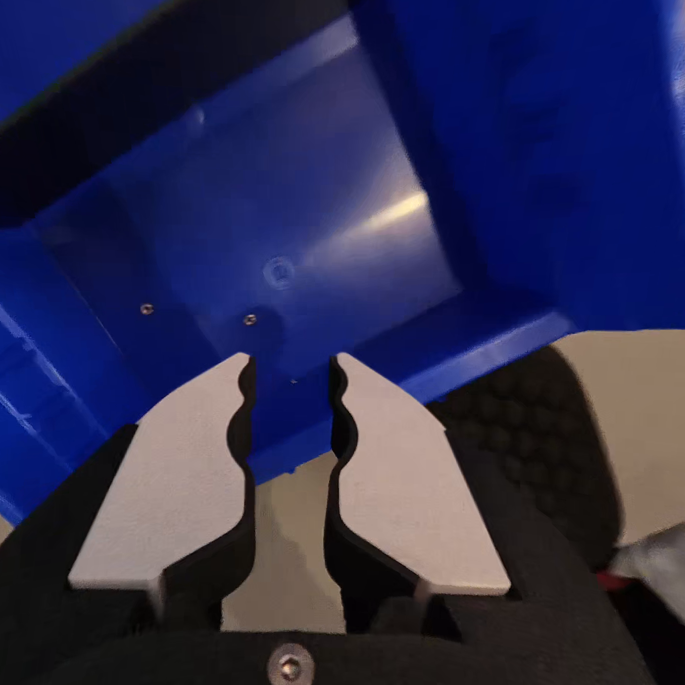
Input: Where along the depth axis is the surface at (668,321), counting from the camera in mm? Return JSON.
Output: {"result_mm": 136}
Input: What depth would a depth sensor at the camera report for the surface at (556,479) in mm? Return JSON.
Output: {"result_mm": 239}
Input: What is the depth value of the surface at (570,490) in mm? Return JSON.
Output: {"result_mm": 242}
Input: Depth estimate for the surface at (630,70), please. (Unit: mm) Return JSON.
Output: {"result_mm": 113}
